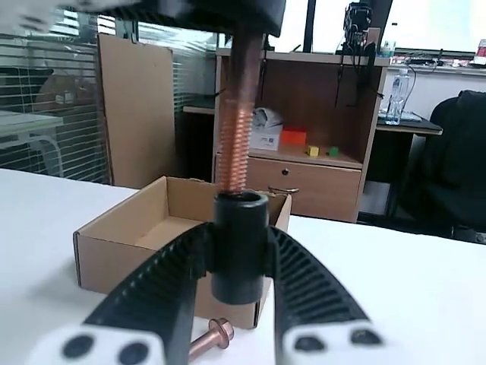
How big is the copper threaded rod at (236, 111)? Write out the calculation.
Physical span ≈ 5.3 cm
Endpoints: (226, 191), (246, 32)
Apparent span = √((246 - 226)² + (191 - 32)²) = 160 px
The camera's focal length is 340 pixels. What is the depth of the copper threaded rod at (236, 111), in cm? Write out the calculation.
Distance from the camera = focal length × physical span / apparent span = 340 × 5.3 / 160 = 11.3 cm
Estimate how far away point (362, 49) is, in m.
1.116
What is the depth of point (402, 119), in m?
1.686
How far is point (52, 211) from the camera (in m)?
0.423
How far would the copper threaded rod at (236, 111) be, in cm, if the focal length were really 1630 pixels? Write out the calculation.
Distance from the camera = focal length × physical span / apparent span = 1630 × 5.3 / 160 = 54.0 cm
